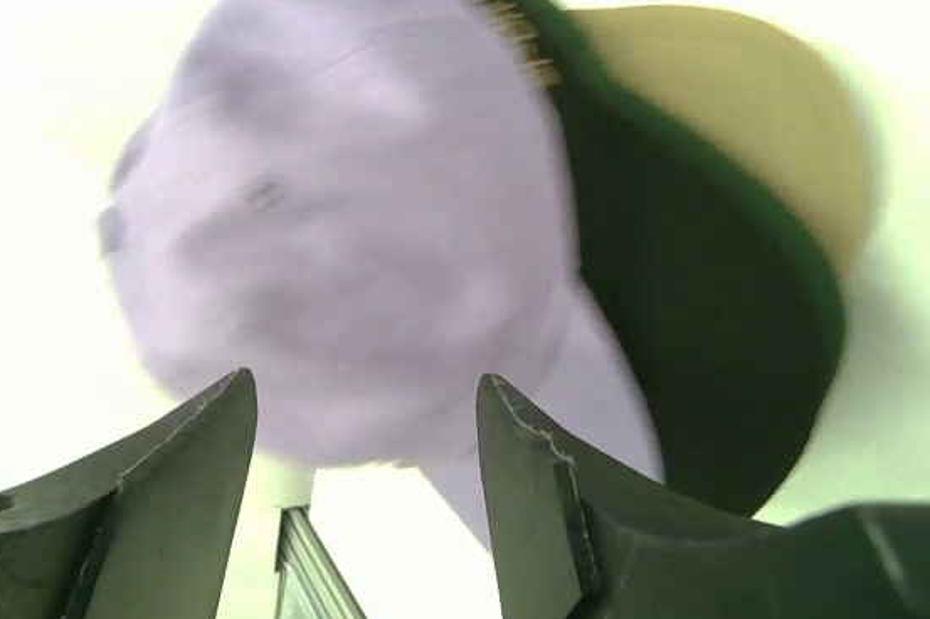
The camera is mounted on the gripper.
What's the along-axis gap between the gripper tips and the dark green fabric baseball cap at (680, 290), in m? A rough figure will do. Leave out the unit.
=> 0.06
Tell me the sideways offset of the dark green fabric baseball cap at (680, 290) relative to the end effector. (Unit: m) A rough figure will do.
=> right by 0.10
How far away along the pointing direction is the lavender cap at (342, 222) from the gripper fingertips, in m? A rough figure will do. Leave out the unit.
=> 0.06
